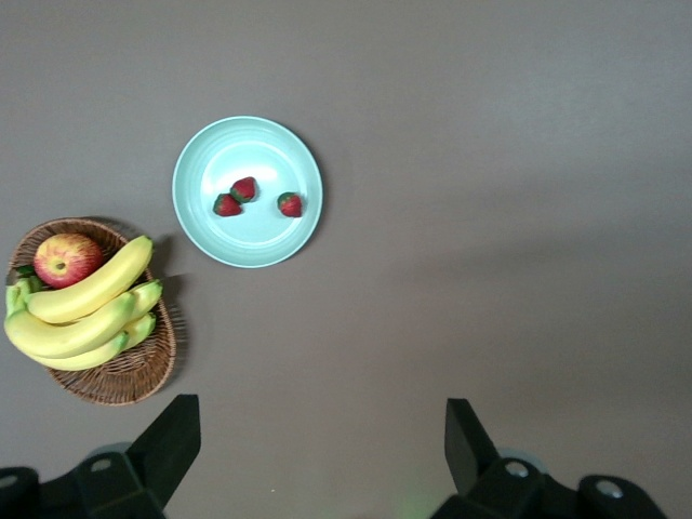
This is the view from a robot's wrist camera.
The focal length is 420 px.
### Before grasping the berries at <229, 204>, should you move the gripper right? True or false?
false

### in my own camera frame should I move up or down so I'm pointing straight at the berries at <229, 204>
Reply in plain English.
Go up to aim at the berries at <229, 204>.

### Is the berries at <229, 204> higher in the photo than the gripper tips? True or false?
True.

